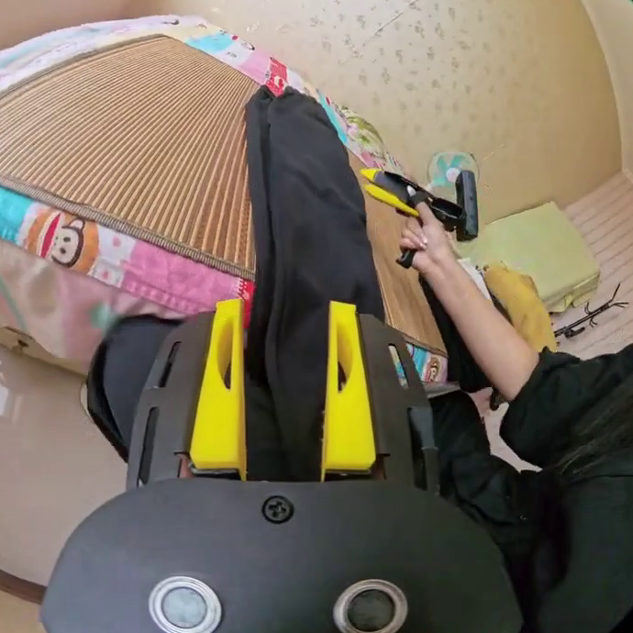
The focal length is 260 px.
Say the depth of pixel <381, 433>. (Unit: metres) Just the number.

0.070

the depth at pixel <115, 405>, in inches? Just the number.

7.1

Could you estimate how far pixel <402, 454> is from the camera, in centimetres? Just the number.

6.5

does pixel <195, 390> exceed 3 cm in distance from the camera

yes

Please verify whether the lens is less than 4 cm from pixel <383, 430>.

no

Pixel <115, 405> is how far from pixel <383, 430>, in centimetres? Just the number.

23.3

